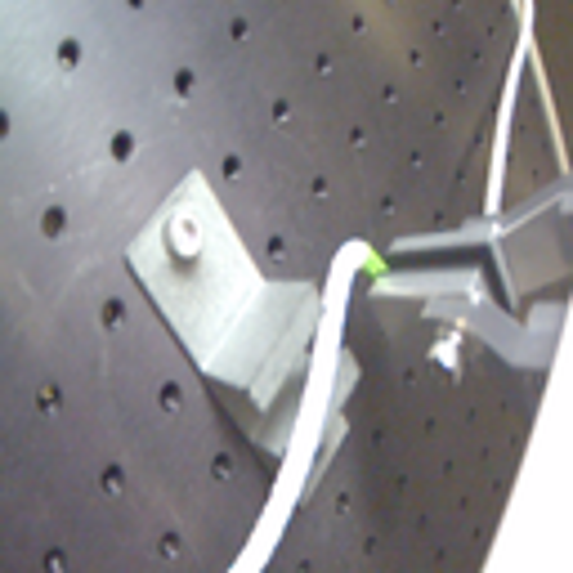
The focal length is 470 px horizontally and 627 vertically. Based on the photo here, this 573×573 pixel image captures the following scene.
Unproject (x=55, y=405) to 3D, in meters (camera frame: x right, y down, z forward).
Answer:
(-0.062, 0.023, 0.112)

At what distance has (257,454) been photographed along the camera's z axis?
0.474 ft

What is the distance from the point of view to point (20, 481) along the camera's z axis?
4.07 inches

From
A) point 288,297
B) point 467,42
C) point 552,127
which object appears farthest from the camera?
point 552,127

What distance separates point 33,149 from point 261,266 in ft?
0.239

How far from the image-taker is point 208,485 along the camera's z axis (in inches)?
5.35

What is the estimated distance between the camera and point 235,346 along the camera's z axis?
12.8cm

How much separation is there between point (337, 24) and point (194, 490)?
0.131 metres

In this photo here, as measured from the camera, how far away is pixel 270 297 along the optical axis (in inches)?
5.26

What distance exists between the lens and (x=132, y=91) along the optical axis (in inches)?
4.74

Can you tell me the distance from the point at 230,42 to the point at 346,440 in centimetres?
11.2

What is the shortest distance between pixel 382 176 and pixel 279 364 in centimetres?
8.6

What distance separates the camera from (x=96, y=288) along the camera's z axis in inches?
4.57

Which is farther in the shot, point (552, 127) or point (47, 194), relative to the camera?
point (552, 127)

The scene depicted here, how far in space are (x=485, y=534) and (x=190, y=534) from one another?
17.9 cm

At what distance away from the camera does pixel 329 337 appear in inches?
4.82

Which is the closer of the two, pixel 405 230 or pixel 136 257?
pixel 136 257

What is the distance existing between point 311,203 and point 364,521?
0.312 feet

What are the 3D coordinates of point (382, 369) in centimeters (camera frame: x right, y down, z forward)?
(3.6, 2.3, 18.0)

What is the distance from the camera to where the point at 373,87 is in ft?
0.575

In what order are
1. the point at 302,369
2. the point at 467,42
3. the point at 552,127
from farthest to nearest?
the point at 552,127 > the point at 467,42 > the point at 302,369

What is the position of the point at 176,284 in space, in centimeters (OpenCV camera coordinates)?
(-3.1, -0.1, 12.7)
